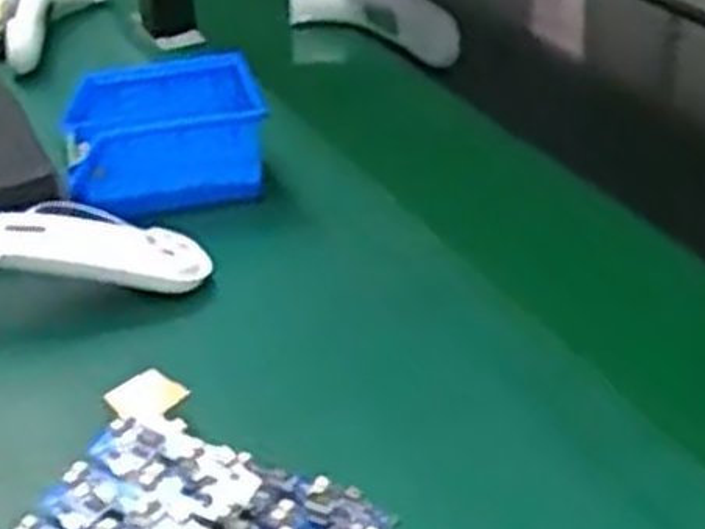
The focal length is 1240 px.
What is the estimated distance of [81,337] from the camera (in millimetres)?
756

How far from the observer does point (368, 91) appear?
1.080 m

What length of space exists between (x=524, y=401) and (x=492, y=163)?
1.278 feet

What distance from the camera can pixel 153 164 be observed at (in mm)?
834

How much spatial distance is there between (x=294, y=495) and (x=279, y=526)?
0.021 m

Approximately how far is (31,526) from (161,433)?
3.14 inches

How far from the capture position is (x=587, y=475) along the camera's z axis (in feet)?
1.948

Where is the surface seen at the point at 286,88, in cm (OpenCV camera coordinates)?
(-6.5, -16.9, 119.2)

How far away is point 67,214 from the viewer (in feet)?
2.591

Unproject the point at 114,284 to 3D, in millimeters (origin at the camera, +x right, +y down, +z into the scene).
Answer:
(-151, 13, 774)

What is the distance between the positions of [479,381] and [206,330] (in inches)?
7.33

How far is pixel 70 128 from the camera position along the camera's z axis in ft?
2.932

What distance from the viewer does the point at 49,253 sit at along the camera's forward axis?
2.541ft

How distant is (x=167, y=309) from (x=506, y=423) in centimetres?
24.6

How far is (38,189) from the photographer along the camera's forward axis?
814 mm

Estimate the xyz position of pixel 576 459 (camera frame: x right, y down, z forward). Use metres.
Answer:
(0.105, 0.093, 0.602)

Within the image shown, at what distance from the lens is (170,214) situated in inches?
33.88

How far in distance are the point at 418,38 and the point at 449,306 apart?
1.492ft
